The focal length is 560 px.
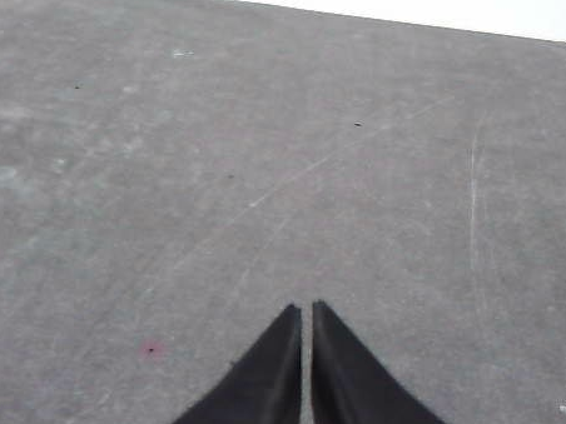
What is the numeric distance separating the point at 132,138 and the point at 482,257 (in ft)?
0.808

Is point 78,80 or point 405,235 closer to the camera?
point 405,235

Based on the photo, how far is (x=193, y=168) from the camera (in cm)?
37.6

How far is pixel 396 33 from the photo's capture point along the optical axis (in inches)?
25.37

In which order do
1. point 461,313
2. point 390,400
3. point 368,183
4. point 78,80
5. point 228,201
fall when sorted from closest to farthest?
1. point 390,400
2. point 461,313
3. point 228,201
4. point 368,183
5. point 78,80

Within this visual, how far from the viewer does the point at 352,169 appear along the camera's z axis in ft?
1.295

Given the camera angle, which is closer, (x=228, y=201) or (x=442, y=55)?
(x=228, y=201)

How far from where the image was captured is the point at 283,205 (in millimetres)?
352

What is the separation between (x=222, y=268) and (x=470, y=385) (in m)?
0.134

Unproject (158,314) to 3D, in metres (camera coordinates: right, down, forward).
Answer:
(-0.059, 0.048, 0.272)

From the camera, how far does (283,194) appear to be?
361 mm

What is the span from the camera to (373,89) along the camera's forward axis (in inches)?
19.99

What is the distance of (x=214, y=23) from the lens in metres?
0.608

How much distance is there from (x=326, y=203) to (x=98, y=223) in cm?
13.6

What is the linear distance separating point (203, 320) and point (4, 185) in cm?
15.9

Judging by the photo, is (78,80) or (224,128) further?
(78,80)

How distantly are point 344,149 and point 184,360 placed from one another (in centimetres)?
21.6

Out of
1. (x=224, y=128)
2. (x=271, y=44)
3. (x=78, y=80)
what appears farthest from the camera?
(x=271, y=44)

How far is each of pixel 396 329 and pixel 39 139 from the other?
0.876 feet

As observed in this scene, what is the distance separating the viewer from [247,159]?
391mm

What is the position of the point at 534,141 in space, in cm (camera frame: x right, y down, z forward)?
(20.4, -5.7, 45.3)

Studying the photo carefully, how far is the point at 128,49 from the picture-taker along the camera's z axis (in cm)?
52.6

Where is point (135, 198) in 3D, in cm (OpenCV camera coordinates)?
(-8.8, -0.8, 34.5)
